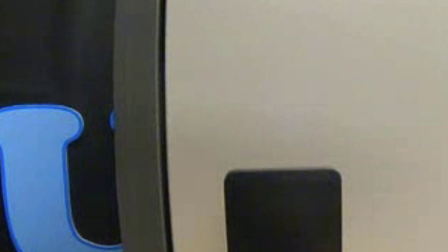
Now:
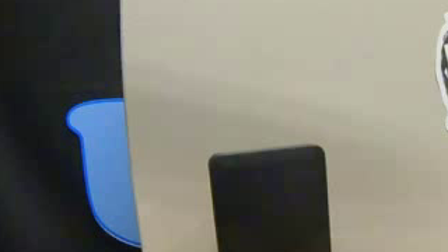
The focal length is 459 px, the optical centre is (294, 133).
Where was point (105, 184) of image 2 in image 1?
[30, 203]
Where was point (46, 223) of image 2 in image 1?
out of view
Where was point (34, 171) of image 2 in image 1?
out of view
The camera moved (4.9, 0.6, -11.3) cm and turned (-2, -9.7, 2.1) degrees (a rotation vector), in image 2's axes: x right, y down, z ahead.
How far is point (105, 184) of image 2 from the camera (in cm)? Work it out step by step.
In image 1: (30, 203)
Lens distortion: too large to triangulate
Depth ≈ 73.3 cm
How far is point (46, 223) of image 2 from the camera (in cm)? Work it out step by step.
In image 1: out of view, so can't triangulate
Depth ≈ 72.7 cm
